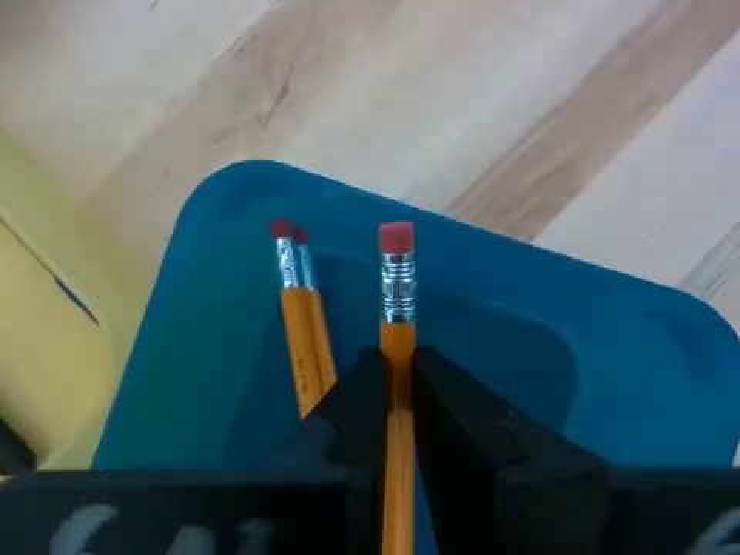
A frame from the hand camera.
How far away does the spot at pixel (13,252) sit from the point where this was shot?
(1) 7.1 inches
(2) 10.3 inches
1
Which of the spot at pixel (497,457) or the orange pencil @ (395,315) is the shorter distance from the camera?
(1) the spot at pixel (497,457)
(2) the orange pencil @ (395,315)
1
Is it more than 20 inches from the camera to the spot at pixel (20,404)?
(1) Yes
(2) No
2
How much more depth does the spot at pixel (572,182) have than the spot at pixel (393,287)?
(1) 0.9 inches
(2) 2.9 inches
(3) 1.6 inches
2
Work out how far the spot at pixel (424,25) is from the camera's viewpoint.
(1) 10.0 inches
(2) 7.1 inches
2
